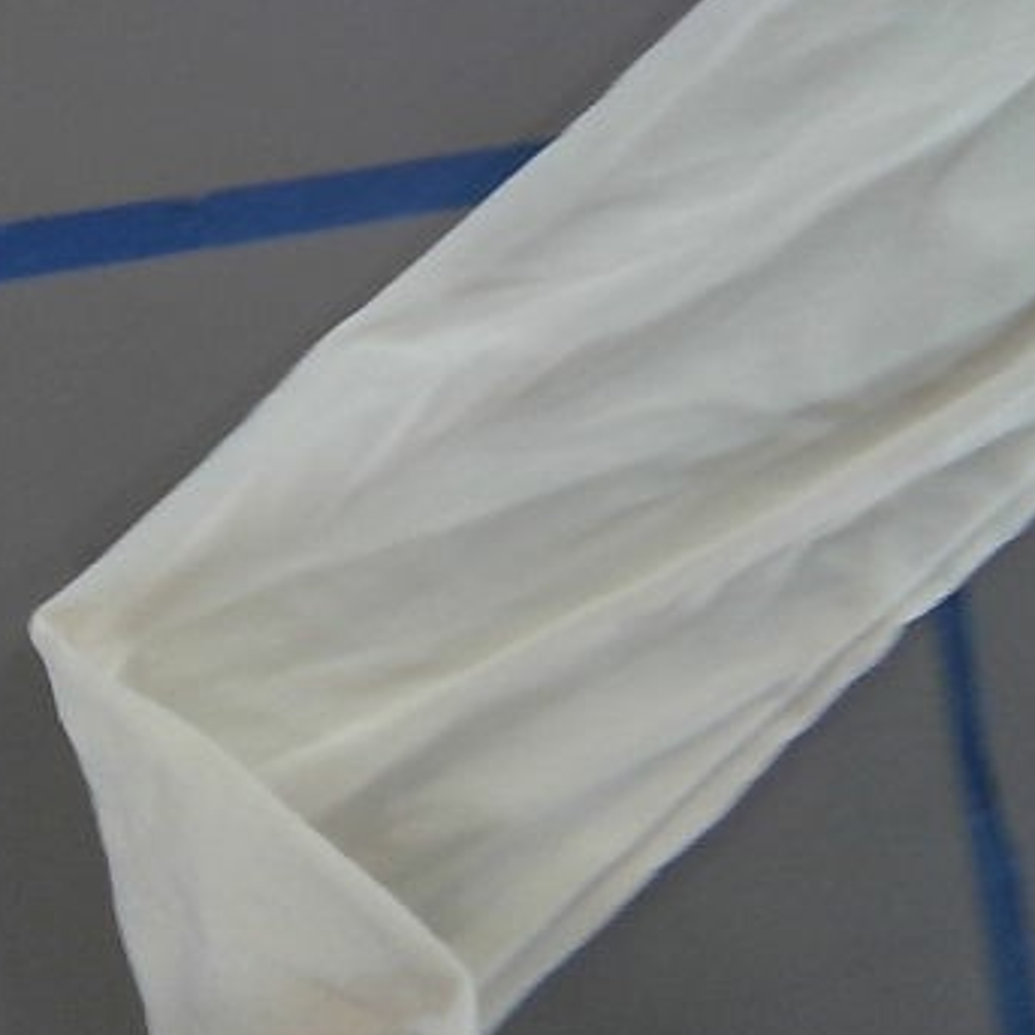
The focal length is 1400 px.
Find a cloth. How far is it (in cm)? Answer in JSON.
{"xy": [562, 535], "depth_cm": 25.3}
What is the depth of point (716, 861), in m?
0.259
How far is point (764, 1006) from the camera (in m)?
0.259
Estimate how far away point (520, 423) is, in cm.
25.1
